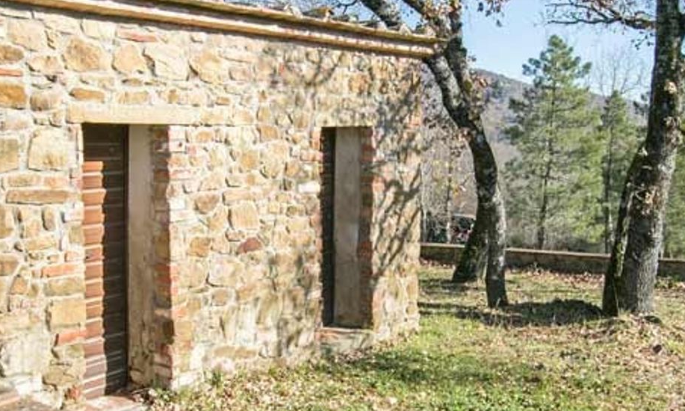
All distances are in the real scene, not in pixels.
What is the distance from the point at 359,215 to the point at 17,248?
386cm

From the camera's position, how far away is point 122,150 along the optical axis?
603 cm

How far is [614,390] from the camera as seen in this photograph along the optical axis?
22.7 feet

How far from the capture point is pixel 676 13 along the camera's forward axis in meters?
8.89

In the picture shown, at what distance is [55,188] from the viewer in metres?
5.13

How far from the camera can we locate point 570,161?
2762 cm

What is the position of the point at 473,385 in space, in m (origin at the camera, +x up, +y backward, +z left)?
(-1.59, -6.97, -1.17)

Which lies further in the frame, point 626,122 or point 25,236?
point 626,122

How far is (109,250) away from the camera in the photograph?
598 cm

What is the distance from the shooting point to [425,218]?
86.3ft

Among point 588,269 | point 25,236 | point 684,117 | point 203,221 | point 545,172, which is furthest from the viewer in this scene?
point 545,172

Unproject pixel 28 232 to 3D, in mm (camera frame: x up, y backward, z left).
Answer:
(-167, -5018, 1989)

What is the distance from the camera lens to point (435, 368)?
7489 mm

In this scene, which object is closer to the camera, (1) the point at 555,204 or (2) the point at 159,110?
(2) the point at 159,110

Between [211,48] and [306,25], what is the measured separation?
1157mm

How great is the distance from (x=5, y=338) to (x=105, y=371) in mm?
1222

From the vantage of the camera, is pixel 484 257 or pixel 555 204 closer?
pixel 484 257

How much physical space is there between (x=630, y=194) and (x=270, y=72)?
506 cm

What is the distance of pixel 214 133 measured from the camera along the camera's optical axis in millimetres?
6284

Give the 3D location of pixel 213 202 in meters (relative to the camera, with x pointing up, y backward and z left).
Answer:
(0.03, -6.32, 1.04)

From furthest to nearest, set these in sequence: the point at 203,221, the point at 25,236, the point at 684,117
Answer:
the point at 684,117, the point at 203,221, the point at 25,236

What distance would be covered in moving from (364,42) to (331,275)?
2477mm

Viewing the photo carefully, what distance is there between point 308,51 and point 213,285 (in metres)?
2.33
